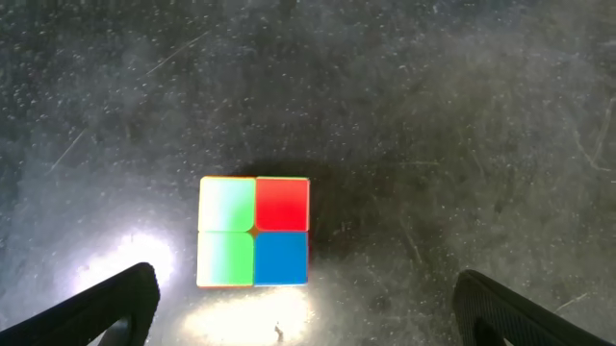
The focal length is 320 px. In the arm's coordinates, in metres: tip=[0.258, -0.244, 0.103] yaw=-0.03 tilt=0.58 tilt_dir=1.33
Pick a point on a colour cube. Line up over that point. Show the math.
Colour cube: at (254, 232)
Going straight down, the gripper lands at: (293, 248)
Offset right in the picture ~ -0.018 m
Offset up in the picture ~ 0.007 m
Picture right, in the arm's axes = (cos(yaw), sin(yaw)) = (cos(-0.03), sin(-0.03)) = (1.000, -0.030)
Picture up, in the arm's axes = (-sin(yaw), cos(yaw)) = (0.030, 1.000)
Move = offset right * picture right + offset up * picture up = -0.018 * (1.000, -0.030) + 0.007 * (0.030, 1.000) = (-0.018, 0.008) m
Goal = tip + move = (0.258, -0.244) + (-0.018, 0.008) = (0.240, -0.236) m
Length of the move = sqrt((-0.018)**2 + 0.008**2) = 0.01970 m
Lined up to begin with (within 0.02 m)? 0.01970 < 0.02, so yes
